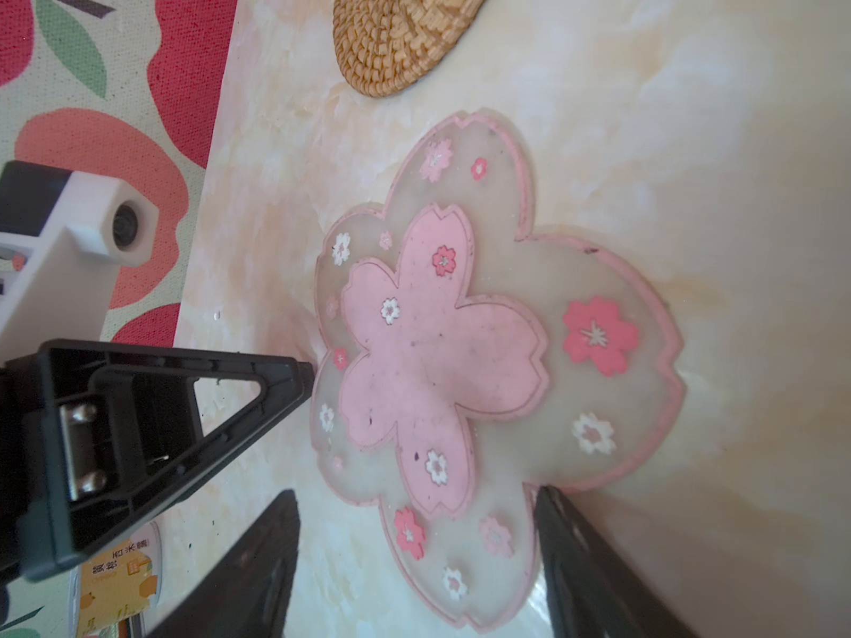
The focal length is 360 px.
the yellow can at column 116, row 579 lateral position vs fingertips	Left: 283 mm.
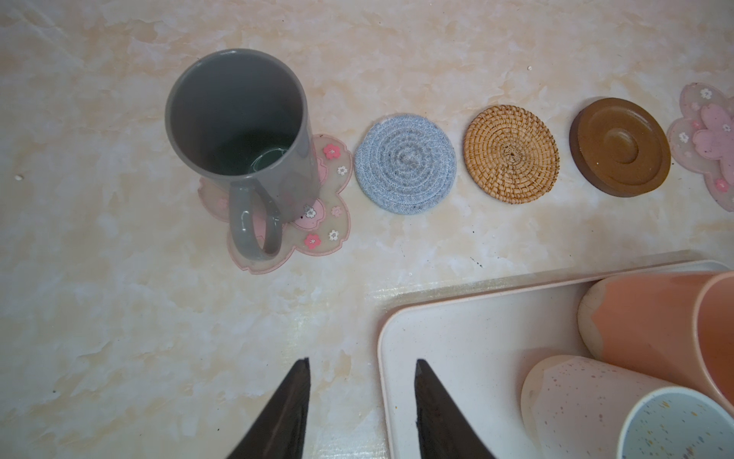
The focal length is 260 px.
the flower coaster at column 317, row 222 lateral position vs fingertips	Left: 45 mm.
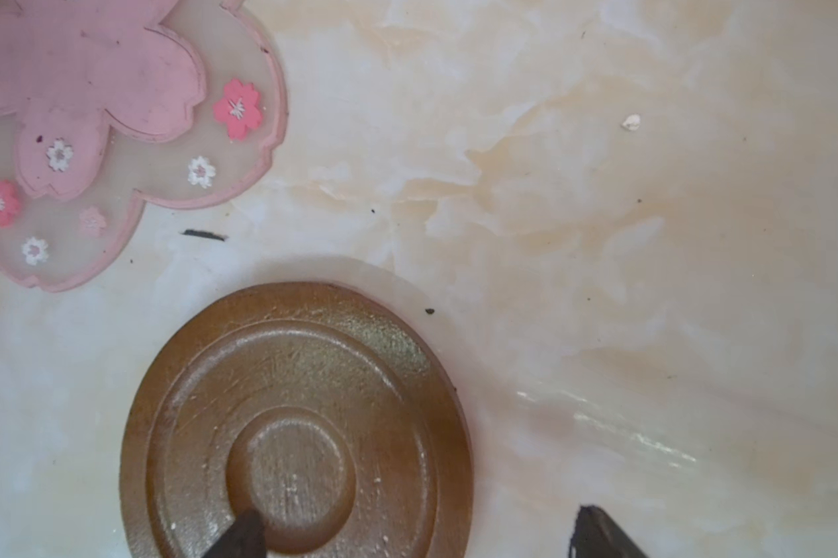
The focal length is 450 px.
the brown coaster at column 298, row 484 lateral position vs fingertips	Left: 37 mm.
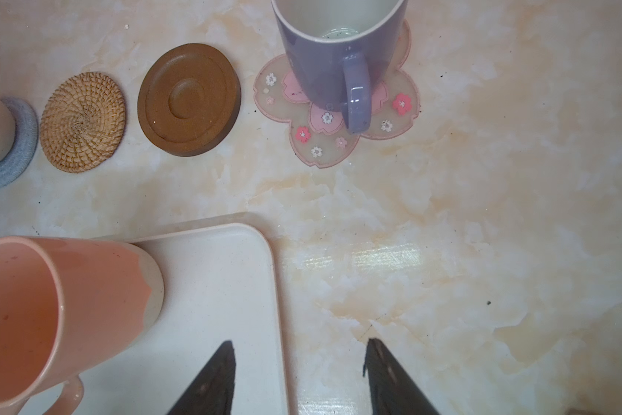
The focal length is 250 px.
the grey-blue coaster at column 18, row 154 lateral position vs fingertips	Left: 321 mm.
